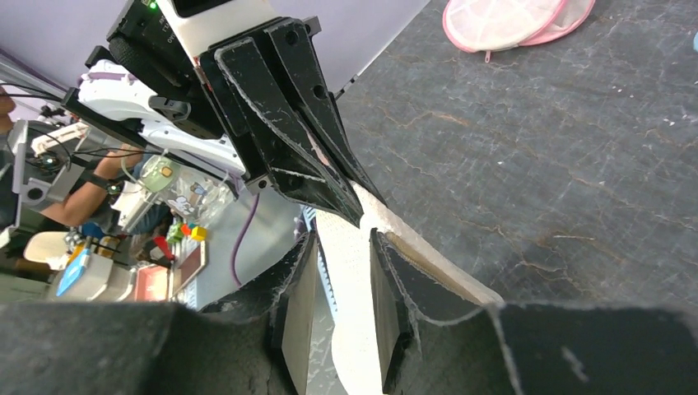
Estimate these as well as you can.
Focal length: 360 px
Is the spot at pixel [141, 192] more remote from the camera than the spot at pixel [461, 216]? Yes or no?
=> yes
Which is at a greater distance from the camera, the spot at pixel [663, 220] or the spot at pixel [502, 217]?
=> the spot at pixel [502, 217]
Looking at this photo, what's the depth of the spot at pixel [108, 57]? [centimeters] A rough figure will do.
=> 45 cm
